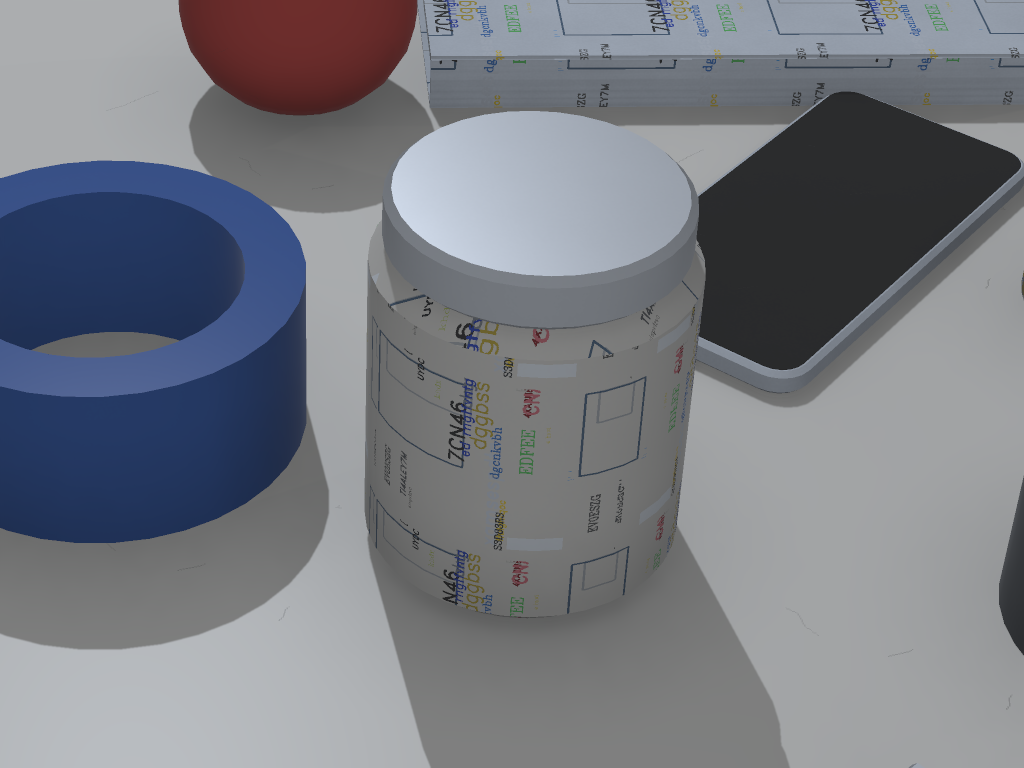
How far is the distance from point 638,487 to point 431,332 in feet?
0.226

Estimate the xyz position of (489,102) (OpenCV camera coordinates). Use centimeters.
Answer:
(-0.7, -9.3, 81.1)

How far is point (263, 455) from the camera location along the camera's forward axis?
645 millimetres

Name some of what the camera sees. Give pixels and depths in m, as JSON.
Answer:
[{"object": "jar", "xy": [530, 361], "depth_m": 0.560}]

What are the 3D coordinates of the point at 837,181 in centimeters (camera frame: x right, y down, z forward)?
(10.3, -6.4, 77.1)

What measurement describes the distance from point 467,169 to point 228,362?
0.082 m

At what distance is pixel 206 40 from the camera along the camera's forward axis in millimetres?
770

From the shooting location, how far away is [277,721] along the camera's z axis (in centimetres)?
58.5

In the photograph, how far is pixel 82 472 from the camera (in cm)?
61.7

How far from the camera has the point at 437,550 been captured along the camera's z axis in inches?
23.76

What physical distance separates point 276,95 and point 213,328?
165 millimetres

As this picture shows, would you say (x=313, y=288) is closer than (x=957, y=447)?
No

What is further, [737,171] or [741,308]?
[737,171]

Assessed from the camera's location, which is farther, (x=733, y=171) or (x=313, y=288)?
(x=733, y=171)

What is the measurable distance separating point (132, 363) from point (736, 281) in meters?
0.198

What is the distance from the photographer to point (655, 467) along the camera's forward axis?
0.598 metres

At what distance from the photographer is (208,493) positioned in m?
0.635

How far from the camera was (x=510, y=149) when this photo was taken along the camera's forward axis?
0.594 metres
